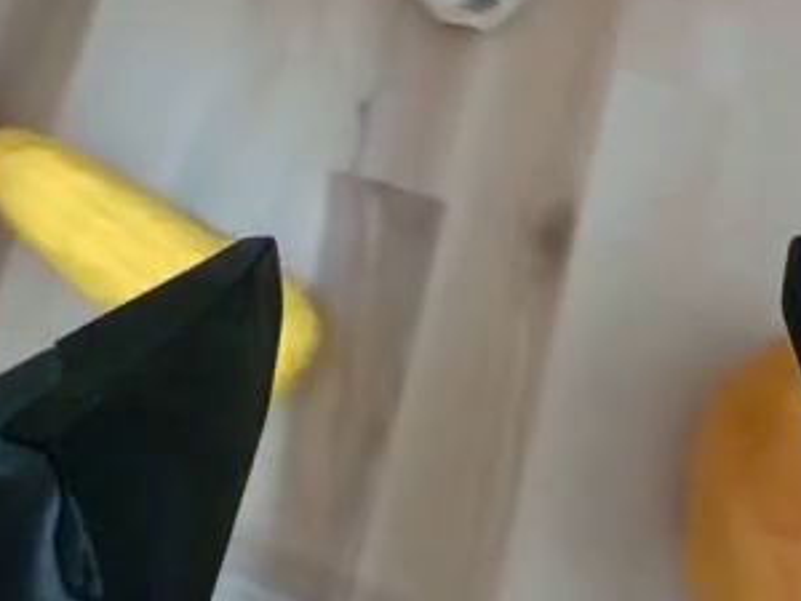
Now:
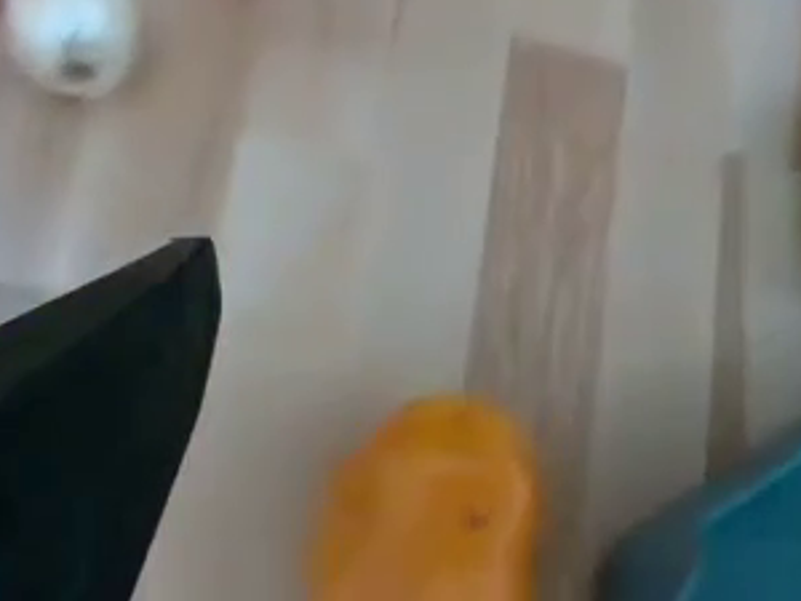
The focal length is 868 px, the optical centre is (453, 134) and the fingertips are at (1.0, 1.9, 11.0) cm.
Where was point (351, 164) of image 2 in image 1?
[713, 103]
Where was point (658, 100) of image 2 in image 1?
out of view
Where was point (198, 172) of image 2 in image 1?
[574, 105]
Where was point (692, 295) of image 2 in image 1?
out of view
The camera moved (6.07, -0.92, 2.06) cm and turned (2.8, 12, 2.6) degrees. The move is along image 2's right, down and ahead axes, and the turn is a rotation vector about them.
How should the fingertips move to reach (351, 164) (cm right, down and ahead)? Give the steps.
Match in image 1: (713, 103)
Lens distortion: small
Corrected for the turn = (713, 103) rotated by (-2.8, -12, -2.6) degrees = (523, 139)
Disparity in x = 523 − 351 = 172 px
Pixels from centre = 523 − 453 = 70 px
Depth = (focal length × move right − pixels from centre × move ahead) ÷ disparity = (868 × 6.07 − 70 × 2.06) ÷ 172 = (5268.76 − 144.2) ÷ 172 = 5124.56 ÷ 172 = 29.8 cm
Right of the camera = (x − centre x) × depth ÷ focal length = (351 − 453) × 29.8 ÷ 868 = -3.5 cm
Down from the camera = (y − centre y) × depth ÷ focal length = (164 − 134) × 29.8 ÷ 868 = 1.0 cm
From the fingertips = (right, down, depth) − fingertips = (-3.5, 1.0, 29.8) − (1.0, 1.9, 11.0) = (-4.5, -0.9, 18.8) cm
If I closed now, would that point be between the fingertips? no
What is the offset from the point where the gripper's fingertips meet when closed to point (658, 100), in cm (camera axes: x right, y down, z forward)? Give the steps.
Match in image 1: out of view, so can't triangulate
Depth by eye ≈ 33.2 cm
Right of the camera = (x − centre x) × depth ÷ focal length = (658 − 453) × 33.2 ÷ 868 = 7.8 cm
Down from the camera = (y − centre y) × depth ÷ focal length = (100 − 134) × 33.2 ÷ 868 = -1.3 cm
From the fingertips = (right, down, depth) − fingertips = (7.8, -1.3, 33.2) − (1.0, 1.9, 11.0) = (6.8, -3.2, 22.2) cm
If I closed now, would that point be between the fingertips? no
